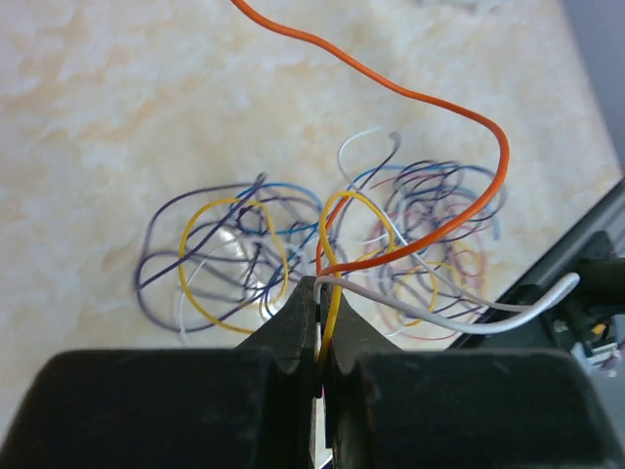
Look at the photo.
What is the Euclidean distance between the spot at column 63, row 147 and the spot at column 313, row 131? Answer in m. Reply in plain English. The distance from the spot at column 63, row 147 to the spot at column 313, row 131 is 0.160 m.
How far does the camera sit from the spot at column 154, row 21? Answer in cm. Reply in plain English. The z-distance from the camera to the spot at column 154, row 21 is 23.5 cm.
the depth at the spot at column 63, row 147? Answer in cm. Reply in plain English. Measured from the camera, the spot at column 63, row 147 is 20.0 cm away.
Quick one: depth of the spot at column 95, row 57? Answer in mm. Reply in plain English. The camera sees the spot at column 95, row 57 at a depth of 214 mm.
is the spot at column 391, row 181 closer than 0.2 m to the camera No.
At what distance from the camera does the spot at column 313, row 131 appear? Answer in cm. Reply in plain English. From the lens, the spot at column 313, row 131 is about 28.6 cm away.
